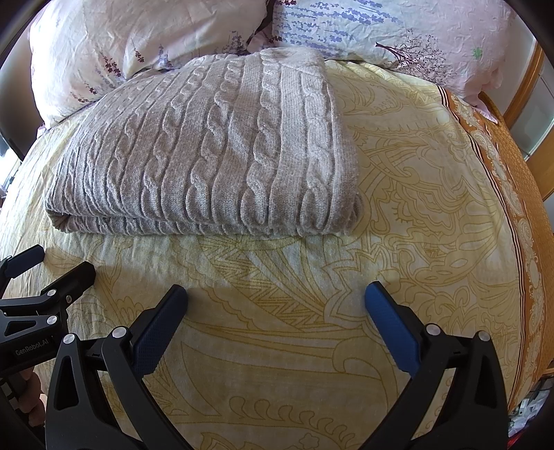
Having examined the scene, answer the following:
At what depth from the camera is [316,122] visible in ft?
0.327

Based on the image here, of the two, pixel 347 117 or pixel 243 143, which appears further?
pixel 347 117

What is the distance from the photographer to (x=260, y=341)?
10.1 centimetres

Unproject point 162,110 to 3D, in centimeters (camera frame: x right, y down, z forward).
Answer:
(-7.3, -7.3, 10.8)

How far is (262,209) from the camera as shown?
0.092 meters

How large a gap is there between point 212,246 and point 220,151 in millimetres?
57

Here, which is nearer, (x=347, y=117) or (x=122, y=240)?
(x=122, y=240)

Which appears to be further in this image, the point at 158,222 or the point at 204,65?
the point at 204,65

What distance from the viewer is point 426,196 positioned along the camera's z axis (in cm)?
14.4

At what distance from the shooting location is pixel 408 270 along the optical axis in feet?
0.383

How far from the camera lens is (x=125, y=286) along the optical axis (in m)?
0.112

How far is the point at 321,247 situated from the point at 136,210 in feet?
0.353

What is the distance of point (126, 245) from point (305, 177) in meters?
0.130

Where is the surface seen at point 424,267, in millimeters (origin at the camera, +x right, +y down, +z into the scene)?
(100, 29, 117)

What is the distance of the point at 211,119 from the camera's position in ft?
0.348

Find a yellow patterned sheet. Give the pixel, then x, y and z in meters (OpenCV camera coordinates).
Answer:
(398, 194), at (0.093, -0.023, 0.144)

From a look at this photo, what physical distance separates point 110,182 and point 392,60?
370 millimetres

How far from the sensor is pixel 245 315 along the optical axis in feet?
0.352
